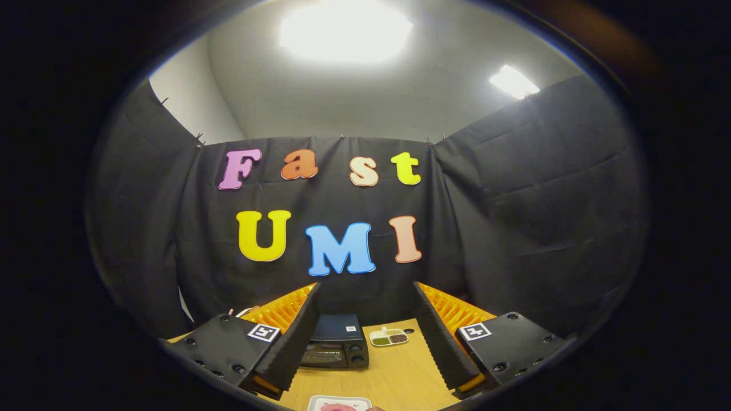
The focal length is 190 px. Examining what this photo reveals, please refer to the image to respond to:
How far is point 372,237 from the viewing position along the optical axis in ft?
3.402

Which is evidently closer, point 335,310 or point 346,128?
point 335,310

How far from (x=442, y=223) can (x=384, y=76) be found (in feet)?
7.507

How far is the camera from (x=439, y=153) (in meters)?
1.316

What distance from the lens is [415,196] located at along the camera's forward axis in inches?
47.38

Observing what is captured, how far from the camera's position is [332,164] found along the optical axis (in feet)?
3.847

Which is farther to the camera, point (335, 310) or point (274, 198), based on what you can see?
point (274, 198)

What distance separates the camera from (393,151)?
1326 mm

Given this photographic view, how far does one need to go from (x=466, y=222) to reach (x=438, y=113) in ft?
7.621

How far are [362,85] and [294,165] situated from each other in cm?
189.6

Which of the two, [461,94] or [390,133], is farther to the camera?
[390,133]

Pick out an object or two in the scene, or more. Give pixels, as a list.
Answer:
- wooden table (394, 377)

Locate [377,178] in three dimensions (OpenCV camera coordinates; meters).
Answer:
(0.044, -0.252, 1.192)

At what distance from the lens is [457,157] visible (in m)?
1.136

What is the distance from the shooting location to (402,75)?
71.30 inches

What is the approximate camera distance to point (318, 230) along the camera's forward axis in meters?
0.987

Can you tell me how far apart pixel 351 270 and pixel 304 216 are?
429mm

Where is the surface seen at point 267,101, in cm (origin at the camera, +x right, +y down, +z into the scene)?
(-158.9, -197.0, 206.4)
